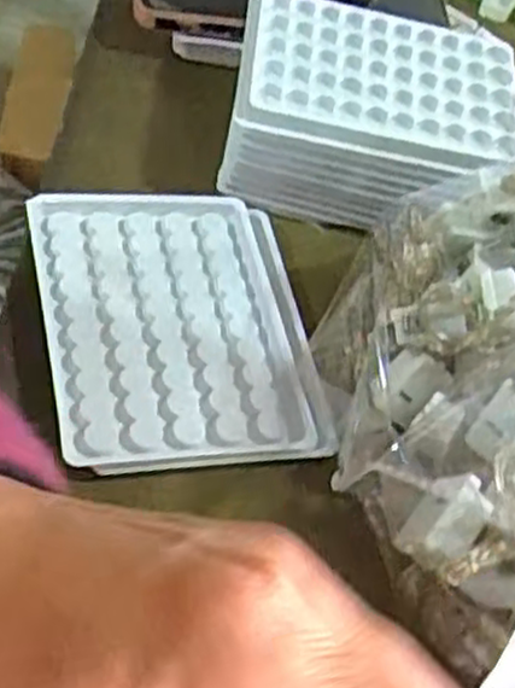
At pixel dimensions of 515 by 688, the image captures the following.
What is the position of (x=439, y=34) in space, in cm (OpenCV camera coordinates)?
(8.5, -14.4, 45.5)

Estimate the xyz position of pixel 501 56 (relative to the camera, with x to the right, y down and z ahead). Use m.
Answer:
(0.115, -0.135, 0.457)

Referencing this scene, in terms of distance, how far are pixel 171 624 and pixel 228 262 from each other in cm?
26.3

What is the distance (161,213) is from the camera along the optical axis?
0.417 metres

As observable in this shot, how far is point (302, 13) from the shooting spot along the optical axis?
45.1 cm

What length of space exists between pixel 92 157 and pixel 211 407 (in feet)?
0.594

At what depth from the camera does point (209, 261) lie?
1.333 feet

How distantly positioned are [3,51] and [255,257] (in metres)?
1.503

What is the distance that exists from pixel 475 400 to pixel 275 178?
0.157m

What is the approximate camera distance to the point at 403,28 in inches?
17.92

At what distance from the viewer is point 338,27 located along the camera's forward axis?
448mm

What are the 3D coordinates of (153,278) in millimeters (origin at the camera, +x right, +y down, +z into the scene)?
(-44, -27, 393)

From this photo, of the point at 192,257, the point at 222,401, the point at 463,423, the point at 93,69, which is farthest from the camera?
the point at 93,69

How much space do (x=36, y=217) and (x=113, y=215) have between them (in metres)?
0.033

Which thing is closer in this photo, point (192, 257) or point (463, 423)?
point (463, 423)

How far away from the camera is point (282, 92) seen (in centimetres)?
41.3

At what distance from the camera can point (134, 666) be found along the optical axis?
0.516ft

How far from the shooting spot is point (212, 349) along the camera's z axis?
375 millimetres

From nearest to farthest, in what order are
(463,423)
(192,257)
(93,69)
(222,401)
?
1. (463,423)
2. (222,401)
3. (192,257)
4. (93,69)

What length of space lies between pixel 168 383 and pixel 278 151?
0.403 ft

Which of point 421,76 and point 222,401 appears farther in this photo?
point 421,76

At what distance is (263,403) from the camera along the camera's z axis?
1.181 ft
